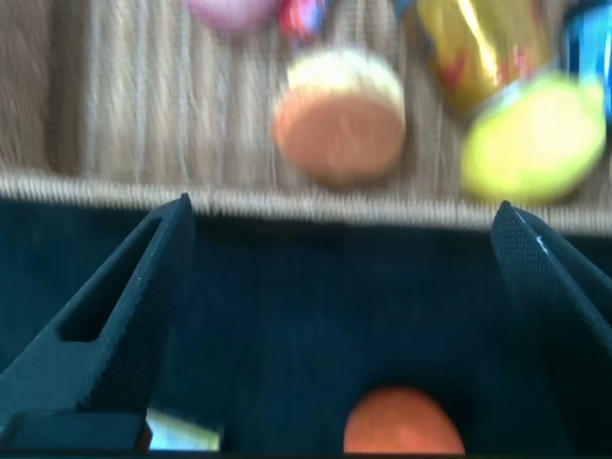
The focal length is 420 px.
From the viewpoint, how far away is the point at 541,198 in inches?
9.24

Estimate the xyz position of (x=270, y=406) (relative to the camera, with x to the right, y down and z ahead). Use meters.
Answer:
(-0.024, 0.122, 0.285)

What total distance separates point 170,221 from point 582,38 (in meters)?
0.263

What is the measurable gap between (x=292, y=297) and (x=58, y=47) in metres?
0.227

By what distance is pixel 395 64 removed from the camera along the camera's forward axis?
0.281 meters

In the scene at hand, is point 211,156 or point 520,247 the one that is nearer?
point 520,247

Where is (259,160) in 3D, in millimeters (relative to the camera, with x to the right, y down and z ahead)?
(-31, -47, 282)

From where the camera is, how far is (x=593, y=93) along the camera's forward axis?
9.06 inches

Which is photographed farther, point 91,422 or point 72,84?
point 72,84

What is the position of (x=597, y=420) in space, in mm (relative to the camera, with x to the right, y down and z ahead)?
(58, 38, 80)

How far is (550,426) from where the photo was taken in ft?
0.929

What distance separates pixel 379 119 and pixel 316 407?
19.5 centimetres

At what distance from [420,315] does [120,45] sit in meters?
0.272

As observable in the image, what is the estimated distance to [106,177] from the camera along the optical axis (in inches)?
10.93

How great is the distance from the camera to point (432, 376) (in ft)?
0.931

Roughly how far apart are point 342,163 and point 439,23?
9.3 cm

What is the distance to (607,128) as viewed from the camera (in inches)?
10.04

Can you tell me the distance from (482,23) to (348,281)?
0.172 meters

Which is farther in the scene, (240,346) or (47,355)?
(240,346)

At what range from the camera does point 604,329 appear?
0.260ft

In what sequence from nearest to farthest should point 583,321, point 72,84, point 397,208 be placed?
point 583,321 < point 397,208 < point 72,84

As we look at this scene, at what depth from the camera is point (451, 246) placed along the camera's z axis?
0.285m

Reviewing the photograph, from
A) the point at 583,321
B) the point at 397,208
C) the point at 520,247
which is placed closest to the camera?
the point at 583,321
